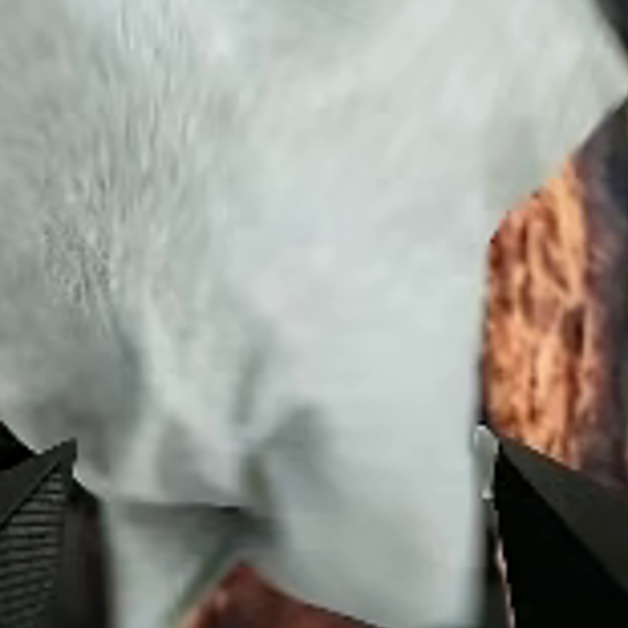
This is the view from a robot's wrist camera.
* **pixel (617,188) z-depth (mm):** 525
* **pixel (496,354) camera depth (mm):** 490
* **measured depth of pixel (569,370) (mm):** 507
